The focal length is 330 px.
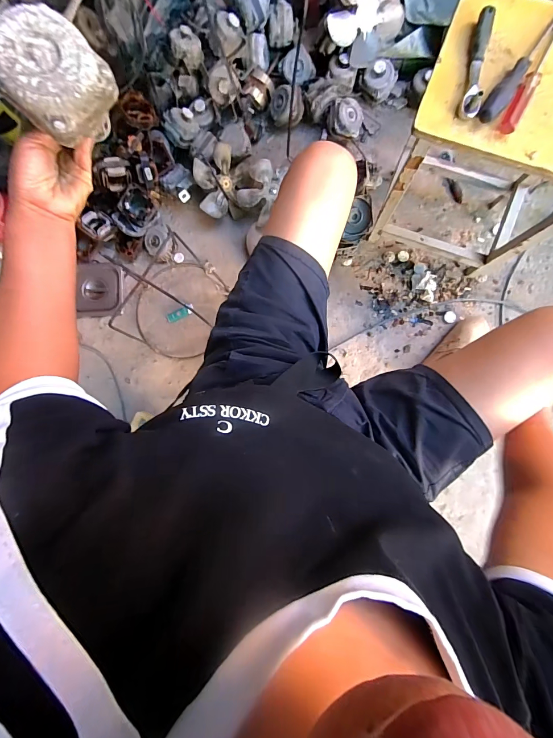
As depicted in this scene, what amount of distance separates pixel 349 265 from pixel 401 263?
0.460ft

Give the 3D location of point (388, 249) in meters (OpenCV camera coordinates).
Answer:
(0.311, -0.331, 0.908)

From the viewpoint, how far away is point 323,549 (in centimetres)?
17.5

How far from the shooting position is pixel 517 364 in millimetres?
439

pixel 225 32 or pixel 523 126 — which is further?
pixel 225 32

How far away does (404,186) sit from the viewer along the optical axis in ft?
2.10

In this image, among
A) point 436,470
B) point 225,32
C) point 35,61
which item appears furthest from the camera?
point 225,32

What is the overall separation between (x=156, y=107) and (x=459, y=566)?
114.6cm

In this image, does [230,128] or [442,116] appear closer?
[442,116]

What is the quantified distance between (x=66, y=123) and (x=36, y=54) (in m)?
0.05

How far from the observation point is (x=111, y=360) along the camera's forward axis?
960 mm

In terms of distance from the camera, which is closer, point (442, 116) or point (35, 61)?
point (35, 61)

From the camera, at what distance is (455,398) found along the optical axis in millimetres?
436

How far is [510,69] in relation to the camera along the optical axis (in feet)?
1.54

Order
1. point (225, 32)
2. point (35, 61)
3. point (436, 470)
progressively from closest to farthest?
point (35, 61) → point (436, 470) → point (225, 32)

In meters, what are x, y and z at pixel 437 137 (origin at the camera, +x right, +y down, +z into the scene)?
(0.243, -0.348, 0.494)

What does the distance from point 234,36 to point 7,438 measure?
1.11 m

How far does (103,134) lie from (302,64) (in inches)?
22.06

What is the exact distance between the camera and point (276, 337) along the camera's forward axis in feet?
1.62

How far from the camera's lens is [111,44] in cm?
93.2

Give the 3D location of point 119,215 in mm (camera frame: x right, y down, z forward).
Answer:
(-428, -418, 896)

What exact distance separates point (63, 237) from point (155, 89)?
80.0 centimetres

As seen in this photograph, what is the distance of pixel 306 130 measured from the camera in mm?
952
